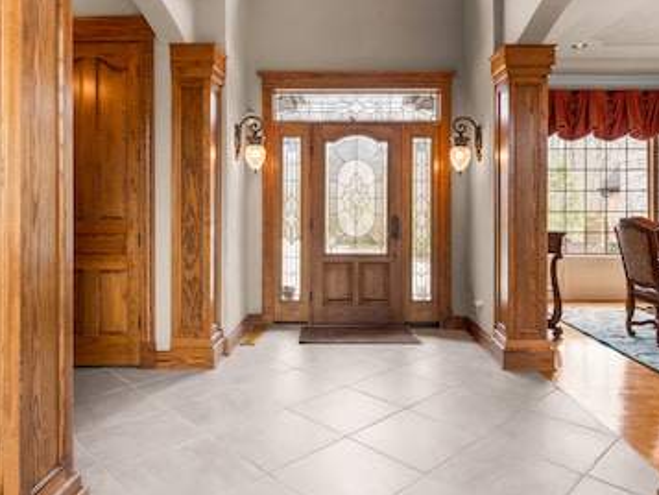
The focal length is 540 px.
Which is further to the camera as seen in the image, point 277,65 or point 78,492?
point 277,65

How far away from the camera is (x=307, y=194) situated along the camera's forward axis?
18.8 feet

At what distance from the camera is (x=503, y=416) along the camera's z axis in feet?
10.5

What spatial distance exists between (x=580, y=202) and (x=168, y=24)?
606 cm

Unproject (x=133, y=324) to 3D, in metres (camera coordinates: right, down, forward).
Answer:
(-1.50, 0.58, 4.25)

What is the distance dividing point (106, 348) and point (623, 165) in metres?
6.90

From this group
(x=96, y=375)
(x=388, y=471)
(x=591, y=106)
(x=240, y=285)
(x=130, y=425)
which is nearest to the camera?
(x=388, y=471)

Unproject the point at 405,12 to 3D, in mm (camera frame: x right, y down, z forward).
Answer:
(793, -2455, 5445)

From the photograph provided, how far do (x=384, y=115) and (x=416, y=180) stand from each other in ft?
2.51

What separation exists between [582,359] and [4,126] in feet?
14.4

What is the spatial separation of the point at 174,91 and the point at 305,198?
199 centimetres

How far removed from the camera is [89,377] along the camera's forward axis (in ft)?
13.1

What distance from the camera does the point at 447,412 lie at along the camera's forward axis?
3.28m

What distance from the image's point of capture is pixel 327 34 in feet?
18.1

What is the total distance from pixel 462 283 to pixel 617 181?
3.50 meters

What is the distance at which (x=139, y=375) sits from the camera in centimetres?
404

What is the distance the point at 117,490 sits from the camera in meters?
2.41

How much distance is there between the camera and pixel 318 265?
577cm

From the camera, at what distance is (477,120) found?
4963mm

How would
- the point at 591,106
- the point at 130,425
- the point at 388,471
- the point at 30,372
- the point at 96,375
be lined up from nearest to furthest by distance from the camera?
the point at 30,372 < the point at 388,471 < the point at 130,425 < the point at 96,375 < the point at 591,106

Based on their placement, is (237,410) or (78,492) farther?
(237,410)

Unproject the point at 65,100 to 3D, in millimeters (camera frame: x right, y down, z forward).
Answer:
(-981, -551, 2005)

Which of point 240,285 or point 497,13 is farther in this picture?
point 240,285
